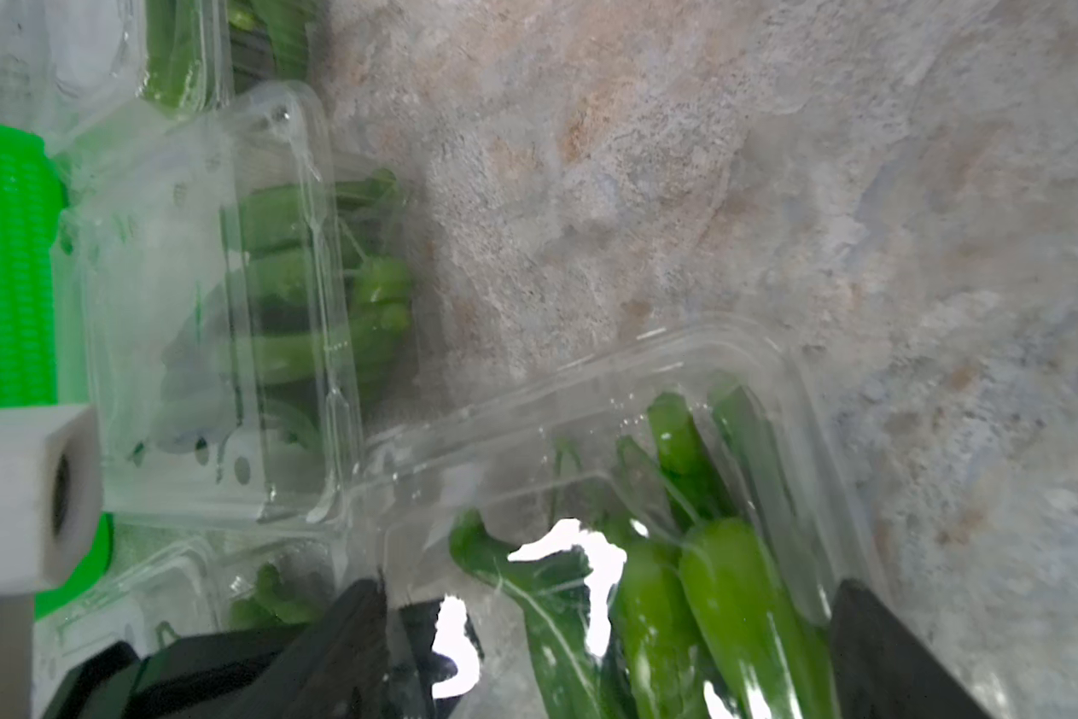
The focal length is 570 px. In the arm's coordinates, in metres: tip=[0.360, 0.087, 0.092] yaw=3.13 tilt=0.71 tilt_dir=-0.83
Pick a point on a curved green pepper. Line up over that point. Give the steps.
Curved green pepper: at (768, 651)
Spot straight below the gripper: (760, 482)
Error right in the image: about 0.012 m
Error up in the image: about -0.024 m
Image right, in the arm's axes = (cos(yaw), sin(yaw)) = (cos(3.13), sin(3.13)) = (-1.000, 0.012)
Image up, in the arm's axes = (-sin(yaw), cos(yaw)) = (-0.012, -1.000)
Move = error right * image right + error up * image up = 0.012 * (-1.000, 0.012) + (-0.024) * (-0.012, -1.000) = (-0.012, 0.024) m
New position = tip + move = (0.360, 0.087) + (-0.012, 0.024) = (0.348, 0.111) m
Distance to move = sqrt((-0.012)^2 + 0.024^2) = 0.027 m
Lined up already (within 0.02 m)? 0.027 >= 0.02, so no
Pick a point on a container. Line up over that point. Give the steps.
Container: at (222, 253)
Spot straight below the gripper: (760, 482)
Error right in the image: about -0.142 m
Error up in the image: about 0.060 m
Image right, in the arm's axes = (cos(yaw), sin(yaw)) = (cos(3.13), sin(3.13)) = (-1.000, 0.012)
Image up, in the arm's axes = (-sin(yaw), cos(yaw)) = (-0.012, -1.000)
Move = error right * image right + error up * image up = -0.142 * (-1.000, 0.012) + 0.060 * (-0.012, -1.000) = (0.141, -0.062) m
New position = tip + move = (0.360, 0.087) + (0.141, -0.062) = (0.501, 0.025) m
Distance to move = sqrt(0.141^2 + (-0.062)^2) = 0.154 m
Lined up already (within 0.02 m)? 0.154 >= 0.02, so no
